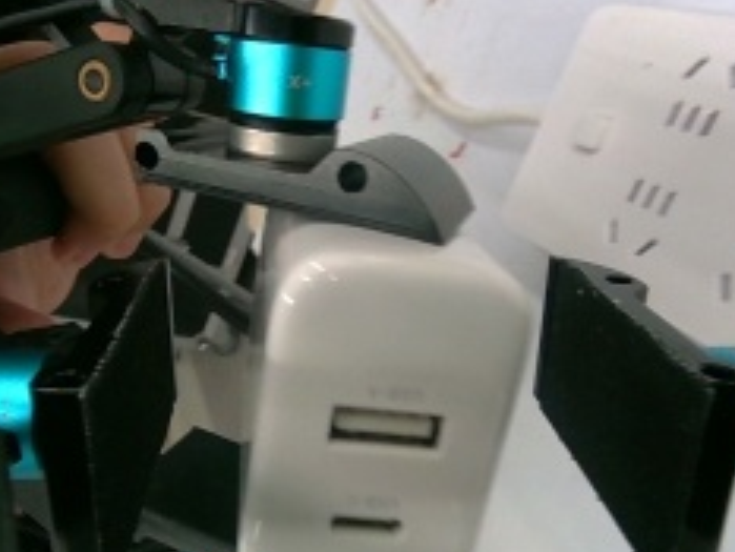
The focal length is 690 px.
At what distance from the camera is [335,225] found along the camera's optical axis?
67 mm

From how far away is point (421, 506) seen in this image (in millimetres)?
66

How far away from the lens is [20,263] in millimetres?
148

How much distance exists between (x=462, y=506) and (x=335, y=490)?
12 mm

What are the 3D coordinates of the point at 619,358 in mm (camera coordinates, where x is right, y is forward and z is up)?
(33, 95, -11)

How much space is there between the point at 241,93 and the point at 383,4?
41.9 cm

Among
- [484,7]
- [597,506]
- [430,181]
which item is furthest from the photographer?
[484,7]

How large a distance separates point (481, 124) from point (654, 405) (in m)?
0.269

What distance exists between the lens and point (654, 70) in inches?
8.97

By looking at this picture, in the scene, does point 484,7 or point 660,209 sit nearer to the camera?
point 660,209

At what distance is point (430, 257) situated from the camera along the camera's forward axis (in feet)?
0.198

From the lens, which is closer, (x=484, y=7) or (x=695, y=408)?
(x=695, y=408)

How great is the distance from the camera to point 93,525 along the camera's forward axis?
0.074m

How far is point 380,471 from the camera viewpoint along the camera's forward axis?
2.53 inches

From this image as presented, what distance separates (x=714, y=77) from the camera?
0.210 m

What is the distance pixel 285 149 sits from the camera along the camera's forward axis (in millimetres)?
69

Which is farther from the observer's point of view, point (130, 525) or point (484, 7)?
point (484, 7)

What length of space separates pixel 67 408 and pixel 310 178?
0.120 ft

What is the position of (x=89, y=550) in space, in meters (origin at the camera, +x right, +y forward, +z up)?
(-0.031, 0.075, -0.031)

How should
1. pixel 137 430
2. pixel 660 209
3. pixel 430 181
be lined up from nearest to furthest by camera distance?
pixel 430 181 → pixel 137 430 → pixel 660 209

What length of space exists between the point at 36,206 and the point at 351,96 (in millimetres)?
345

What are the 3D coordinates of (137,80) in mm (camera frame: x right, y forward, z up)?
(-25, 72, 21)
